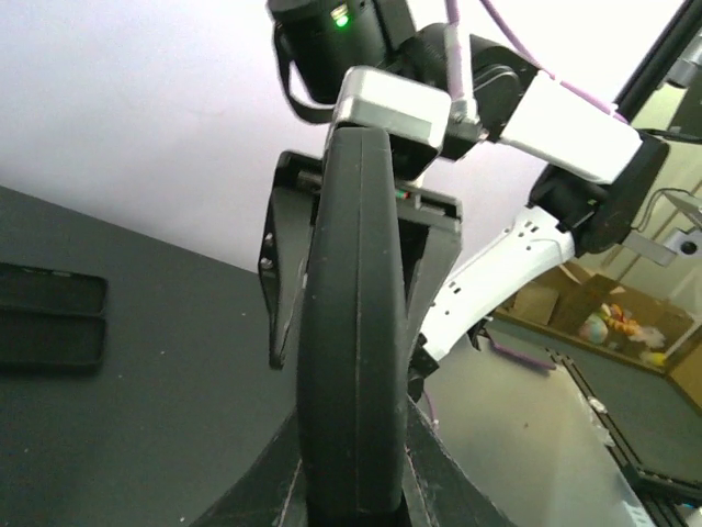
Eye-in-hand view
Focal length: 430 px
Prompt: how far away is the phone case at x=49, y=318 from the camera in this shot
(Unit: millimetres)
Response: 470 millimetres

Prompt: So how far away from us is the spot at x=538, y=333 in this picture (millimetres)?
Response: 2972 millimetres

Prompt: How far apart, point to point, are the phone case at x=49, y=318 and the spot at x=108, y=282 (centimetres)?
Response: 9.1 centimetres

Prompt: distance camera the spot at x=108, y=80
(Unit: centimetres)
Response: 62.1 centimetres

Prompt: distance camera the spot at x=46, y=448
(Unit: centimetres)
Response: 36.4 centimetres

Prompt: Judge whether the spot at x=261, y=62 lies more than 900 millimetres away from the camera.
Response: No

